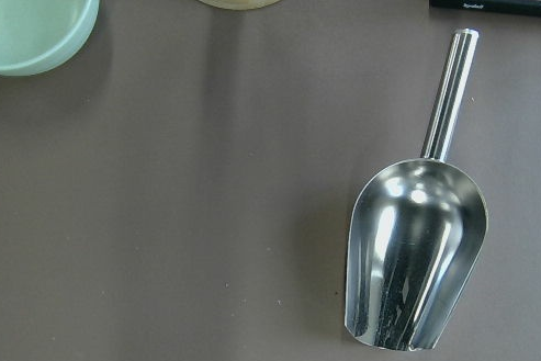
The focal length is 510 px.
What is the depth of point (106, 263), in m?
0.41
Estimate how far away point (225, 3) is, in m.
0.41
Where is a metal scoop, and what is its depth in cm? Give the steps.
Pixel: (420, 215)
Edges: (378, 173), (486, 211)
Size in the image = √((486 - 378)² + (211 - 173)²) = 114 px
Actual size ≈ 8.0 cm
Distance from the camera = focal length · actual size / size in the image = 510 · 8.0 / 114 = 35.8 cm
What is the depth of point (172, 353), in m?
0.40
